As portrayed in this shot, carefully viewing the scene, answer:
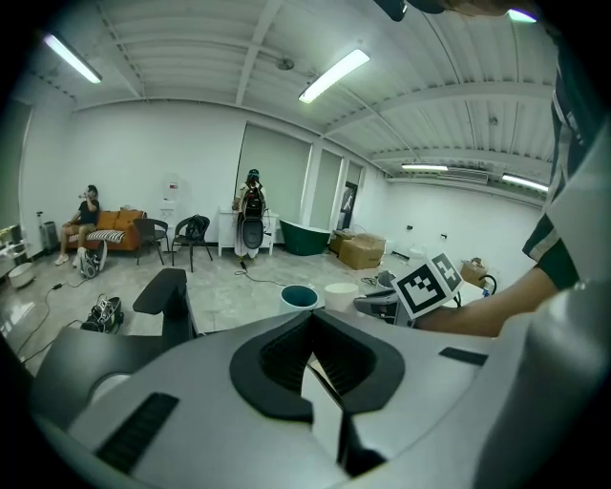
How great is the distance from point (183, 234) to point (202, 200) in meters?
0.72

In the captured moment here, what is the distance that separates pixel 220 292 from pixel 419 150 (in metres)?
4.50

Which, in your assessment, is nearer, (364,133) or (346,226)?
(364,133)

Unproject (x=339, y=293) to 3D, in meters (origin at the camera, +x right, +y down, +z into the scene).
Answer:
(0.068, 0.109, 0.292)

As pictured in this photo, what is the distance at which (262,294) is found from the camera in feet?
5.06

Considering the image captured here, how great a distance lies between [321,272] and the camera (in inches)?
92.19

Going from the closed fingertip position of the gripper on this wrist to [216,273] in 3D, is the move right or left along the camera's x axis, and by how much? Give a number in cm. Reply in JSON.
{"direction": "left", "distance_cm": 121.8}

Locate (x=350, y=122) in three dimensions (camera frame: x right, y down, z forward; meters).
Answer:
(0.790, -2.176, 2.109)

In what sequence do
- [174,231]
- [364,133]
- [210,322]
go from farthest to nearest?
[364,133] > [174,231] > [210,322]

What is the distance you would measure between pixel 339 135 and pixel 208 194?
123.56 inches

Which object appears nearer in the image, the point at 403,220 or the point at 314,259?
the point at 314,259

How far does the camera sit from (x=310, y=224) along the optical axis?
3.65m

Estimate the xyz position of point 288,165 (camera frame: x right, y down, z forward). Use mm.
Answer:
(-405, -1684, 2923)

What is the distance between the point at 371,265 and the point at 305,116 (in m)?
3.47

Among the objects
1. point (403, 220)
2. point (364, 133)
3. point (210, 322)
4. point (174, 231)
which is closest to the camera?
point (210, 322)

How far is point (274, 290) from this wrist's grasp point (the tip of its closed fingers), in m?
1.68

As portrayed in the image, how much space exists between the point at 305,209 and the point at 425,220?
3654 mm

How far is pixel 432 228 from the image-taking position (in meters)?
3.45

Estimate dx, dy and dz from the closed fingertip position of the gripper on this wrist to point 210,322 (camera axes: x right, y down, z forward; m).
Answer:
(-0.848, 0.643, 0.908)

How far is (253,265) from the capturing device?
7.092ft

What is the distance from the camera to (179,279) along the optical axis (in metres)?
0.17

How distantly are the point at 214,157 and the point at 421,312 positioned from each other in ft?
10.19

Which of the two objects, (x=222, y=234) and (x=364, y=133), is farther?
(x=364, y=133)

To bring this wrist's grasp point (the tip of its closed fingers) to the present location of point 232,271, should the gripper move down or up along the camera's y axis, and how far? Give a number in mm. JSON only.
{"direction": "down", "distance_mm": 356}

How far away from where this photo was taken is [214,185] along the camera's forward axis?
224.1 centimetres

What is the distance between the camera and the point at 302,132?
2741 mm

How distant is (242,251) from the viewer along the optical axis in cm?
214.2
